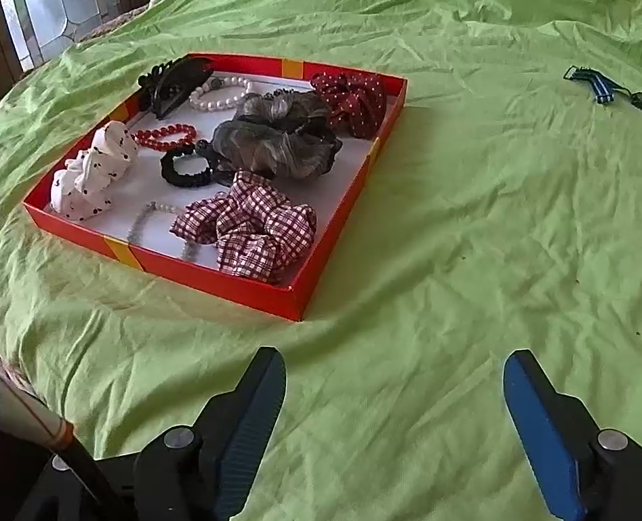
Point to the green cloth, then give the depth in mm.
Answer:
(571, 254), 253 mm

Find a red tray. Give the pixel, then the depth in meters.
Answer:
[309, 276], 0.233 meters

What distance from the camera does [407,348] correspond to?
0.216 meters

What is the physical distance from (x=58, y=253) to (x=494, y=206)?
0.332m

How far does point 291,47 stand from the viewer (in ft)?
1.547

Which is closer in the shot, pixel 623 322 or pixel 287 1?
pixel 623 322

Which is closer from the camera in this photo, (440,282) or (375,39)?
(440,282)

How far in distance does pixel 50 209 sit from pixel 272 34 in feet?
1.201

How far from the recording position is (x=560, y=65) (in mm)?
425

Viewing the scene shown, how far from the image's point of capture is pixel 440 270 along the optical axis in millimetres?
250

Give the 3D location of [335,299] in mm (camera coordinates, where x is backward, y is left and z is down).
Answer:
(-239, -8, 22)

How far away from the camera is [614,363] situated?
19.0 cm

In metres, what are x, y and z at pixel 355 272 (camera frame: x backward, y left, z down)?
(-0.252, -0.021, 0.007)

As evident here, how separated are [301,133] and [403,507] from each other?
0.766ft

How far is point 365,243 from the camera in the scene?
0.268 metres

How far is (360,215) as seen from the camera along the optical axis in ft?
0.938

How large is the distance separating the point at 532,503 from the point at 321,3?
0.648m

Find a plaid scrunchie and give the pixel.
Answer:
(253, 223)

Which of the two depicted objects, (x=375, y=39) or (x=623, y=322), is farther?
(x=375, y=39)

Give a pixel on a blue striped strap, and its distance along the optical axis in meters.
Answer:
(639, 96), 0.382 meters

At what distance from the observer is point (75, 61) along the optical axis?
49.1 centimetres
